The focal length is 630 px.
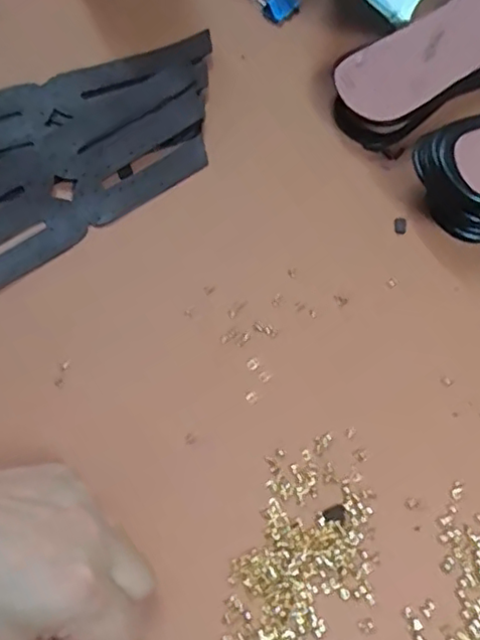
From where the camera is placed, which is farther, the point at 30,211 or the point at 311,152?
the point at 311,152

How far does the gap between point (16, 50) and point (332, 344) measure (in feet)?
0.936

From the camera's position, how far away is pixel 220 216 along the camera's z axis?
1.231ft

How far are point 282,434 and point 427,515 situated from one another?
82 mm

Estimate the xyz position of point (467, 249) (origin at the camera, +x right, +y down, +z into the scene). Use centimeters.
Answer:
(13.7, -4.3, 38.9)

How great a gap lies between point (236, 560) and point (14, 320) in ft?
0.565

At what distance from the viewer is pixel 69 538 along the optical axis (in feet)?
0.806

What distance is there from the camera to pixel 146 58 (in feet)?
1.325

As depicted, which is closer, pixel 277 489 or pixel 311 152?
pixel 277 489

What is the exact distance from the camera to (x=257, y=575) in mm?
307

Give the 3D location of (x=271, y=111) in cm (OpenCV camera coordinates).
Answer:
(2.0, -13.3, 40.0)

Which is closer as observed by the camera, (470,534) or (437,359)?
(470,534)

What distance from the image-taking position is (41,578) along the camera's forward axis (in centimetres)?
23.4

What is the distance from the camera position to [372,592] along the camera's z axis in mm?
312

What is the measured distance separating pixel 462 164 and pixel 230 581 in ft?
0.816

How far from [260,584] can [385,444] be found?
0.096m

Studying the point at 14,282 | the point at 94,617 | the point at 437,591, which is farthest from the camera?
the point at 14,282

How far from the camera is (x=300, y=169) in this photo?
1.285 ft

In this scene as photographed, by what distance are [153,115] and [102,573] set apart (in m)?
0.267

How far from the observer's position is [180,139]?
1.276 ft

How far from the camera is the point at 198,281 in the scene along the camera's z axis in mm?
357

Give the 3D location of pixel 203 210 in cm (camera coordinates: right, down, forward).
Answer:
(-2.2, -6.6, 37.7)

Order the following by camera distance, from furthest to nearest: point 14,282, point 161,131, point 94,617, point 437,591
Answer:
point 161,131 > point 14,282 > point 437,591 > point 94,617
